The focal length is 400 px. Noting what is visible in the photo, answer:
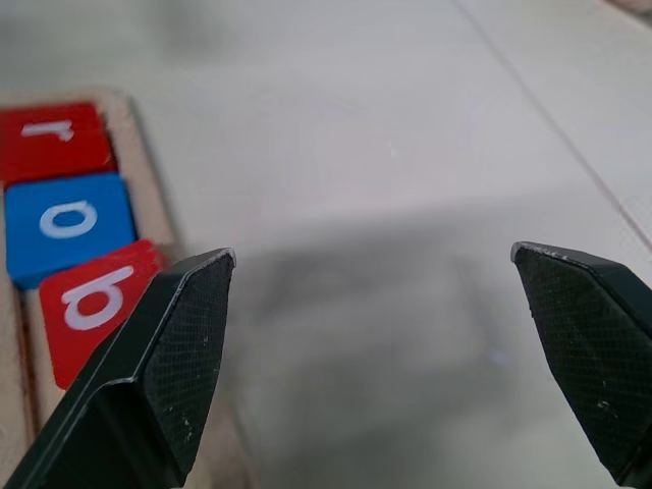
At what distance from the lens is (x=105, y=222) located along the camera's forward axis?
4.65 inches

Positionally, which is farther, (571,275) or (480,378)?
(480,378)

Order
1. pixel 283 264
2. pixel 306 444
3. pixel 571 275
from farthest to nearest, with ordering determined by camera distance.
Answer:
pixel 283 264
pixel 306 444
pixel 571 275

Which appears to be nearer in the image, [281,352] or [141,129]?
[281,352]

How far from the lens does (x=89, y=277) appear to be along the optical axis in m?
0.106

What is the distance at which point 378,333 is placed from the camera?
4.99 inches

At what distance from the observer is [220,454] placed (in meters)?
0.097

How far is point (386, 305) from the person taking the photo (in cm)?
13.3

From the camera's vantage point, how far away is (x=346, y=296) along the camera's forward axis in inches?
5.19

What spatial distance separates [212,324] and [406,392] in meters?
0.064

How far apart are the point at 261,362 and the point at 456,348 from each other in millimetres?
61

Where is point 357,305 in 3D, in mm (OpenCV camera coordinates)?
(12, 20, 131)

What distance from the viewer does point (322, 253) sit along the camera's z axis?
139 mm

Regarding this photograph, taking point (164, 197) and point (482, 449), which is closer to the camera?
point (482, 449)

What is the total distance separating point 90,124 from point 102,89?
29 mm

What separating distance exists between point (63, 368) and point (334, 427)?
6.9cm

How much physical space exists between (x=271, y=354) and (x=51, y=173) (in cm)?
8.8

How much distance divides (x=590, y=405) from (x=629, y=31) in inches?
10.37

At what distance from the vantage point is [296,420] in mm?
108

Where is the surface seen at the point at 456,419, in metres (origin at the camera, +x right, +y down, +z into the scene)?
(0.039, 0.050, 0.114)

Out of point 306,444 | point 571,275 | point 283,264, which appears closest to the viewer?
point 571,275

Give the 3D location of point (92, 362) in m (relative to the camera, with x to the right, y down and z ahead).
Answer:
(-0.034, 0.018, 0.059)

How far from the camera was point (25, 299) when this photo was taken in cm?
10.8
